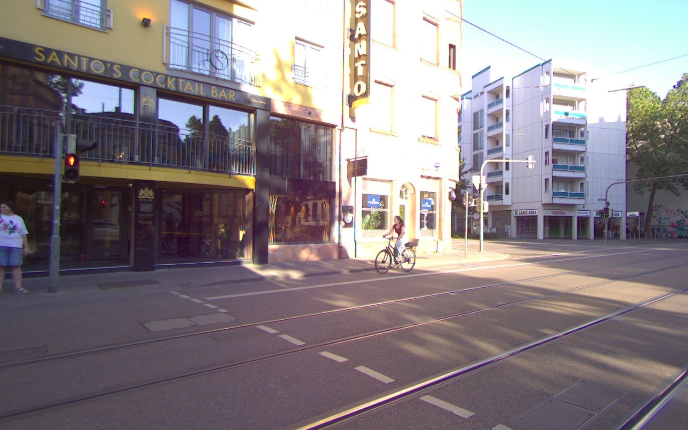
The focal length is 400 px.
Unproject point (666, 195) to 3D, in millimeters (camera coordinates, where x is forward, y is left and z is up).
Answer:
(55188, -44358, 2556)

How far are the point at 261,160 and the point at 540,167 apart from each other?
1512 inches

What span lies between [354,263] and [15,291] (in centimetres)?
863

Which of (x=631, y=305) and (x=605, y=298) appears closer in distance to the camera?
(x=631, y=305)

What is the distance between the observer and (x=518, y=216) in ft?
169

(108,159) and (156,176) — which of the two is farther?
(156,176)

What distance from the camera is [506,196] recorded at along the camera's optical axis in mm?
47452

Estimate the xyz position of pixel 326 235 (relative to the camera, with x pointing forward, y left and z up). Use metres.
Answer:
(15.36, 0.65, -0.74)

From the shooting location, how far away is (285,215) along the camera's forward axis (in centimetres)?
1842

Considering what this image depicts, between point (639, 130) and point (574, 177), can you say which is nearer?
point (574, 177)

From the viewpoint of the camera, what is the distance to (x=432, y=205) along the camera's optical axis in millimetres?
19895

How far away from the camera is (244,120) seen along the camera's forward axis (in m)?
13.4

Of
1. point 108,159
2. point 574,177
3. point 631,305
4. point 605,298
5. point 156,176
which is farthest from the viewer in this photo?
point 574,177

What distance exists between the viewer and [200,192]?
707 inches

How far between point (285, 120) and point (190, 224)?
687cm

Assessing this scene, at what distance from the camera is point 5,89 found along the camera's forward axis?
9634 millimetres

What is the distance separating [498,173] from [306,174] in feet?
126

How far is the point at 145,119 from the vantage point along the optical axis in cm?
1104

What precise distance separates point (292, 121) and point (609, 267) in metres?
11.7

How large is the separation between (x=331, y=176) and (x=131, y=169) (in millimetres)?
7050

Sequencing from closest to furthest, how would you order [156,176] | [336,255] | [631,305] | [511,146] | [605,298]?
[631,305] → [605,298] → [156,176] → [336,255] → [511,146]

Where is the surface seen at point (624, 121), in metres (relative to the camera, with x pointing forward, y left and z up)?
(49.76, -34.81, 11.21)

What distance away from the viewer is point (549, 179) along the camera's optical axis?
42.1 metres
